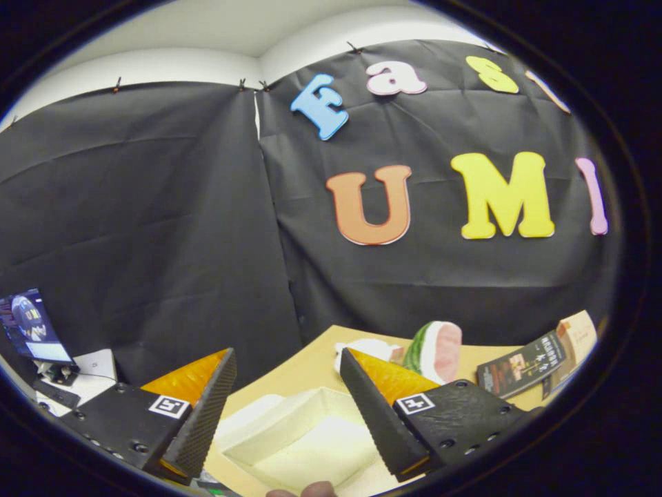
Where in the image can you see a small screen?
(28, 324)

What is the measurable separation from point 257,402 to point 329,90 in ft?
4.434

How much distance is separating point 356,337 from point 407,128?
896 mm

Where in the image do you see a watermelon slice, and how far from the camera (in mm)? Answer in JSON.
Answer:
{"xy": [436, 349], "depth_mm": 427}

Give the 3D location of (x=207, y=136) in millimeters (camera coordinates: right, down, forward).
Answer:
(-527, -595, 766)

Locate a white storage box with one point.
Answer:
(301,434)

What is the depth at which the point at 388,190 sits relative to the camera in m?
0.757

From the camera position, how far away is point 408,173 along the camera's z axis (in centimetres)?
70.4

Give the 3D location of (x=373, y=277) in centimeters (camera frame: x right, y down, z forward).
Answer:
(16.6, 12.5, 84.3)

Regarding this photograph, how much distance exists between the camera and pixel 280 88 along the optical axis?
86.9 centimetres

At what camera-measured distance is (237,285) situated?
2.865ft

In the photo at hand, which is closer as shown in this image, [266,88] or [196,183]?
[196,183]

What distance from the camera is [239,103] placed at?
0.855 metres

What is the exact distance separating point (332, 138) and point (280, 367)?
1009 mm

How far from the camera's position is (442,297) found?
0.700m

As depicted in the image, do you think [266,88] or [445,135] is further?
[266,88]

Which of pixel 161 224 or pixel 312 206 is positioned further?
pixel 312 206

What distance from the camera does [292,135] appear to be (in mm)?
918

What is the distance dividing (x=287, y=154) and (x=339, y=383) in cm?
104.7

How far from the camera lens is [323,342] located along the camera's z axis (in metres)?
0.755

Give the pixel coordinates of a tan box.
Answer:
[576, 339]

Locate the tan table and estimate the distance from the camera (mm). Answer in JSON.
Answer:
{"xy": [307, 369], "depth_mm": 594}
